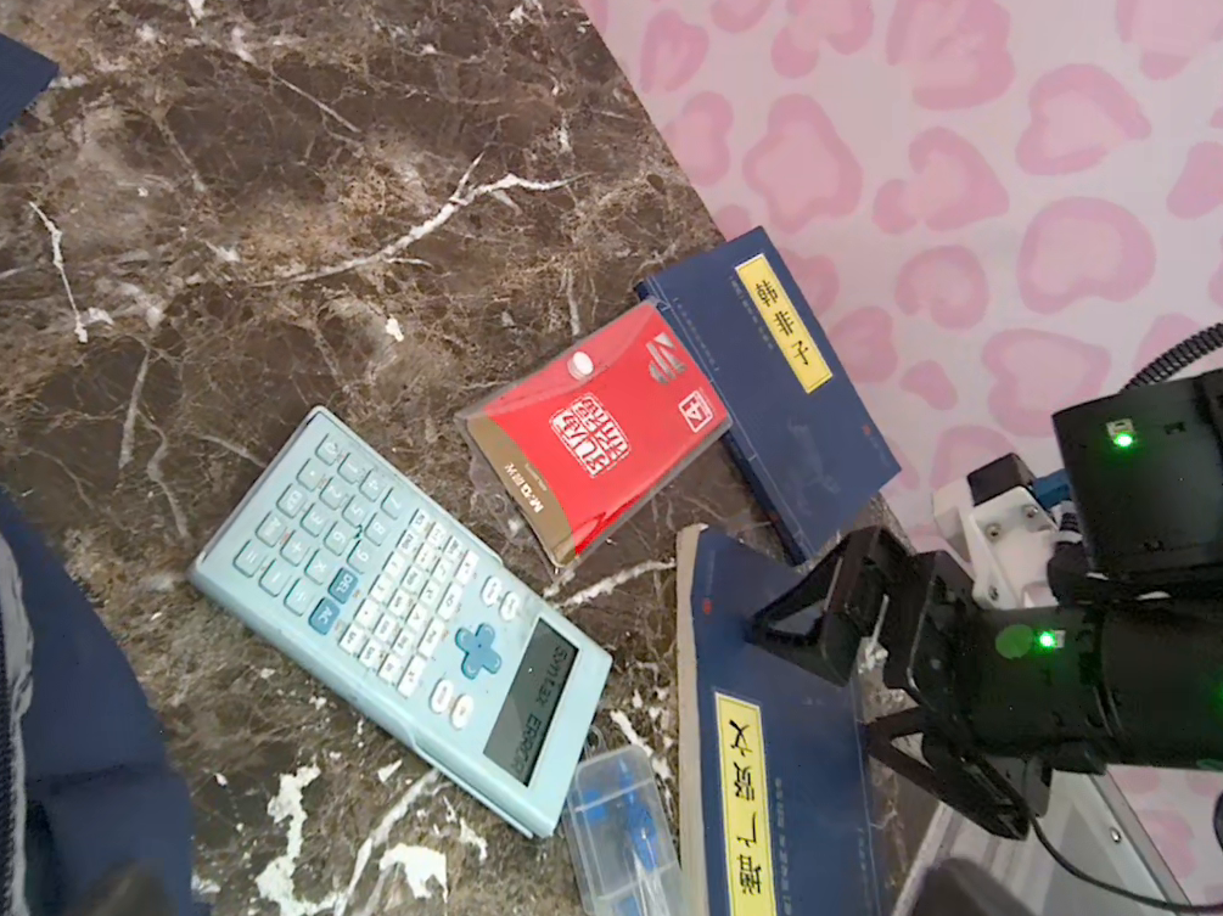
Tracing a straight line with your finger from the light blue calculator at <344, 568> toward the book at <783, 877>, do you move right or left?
Right.
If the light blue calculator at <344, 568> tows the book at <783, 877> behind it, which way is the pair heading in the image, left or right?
Left.
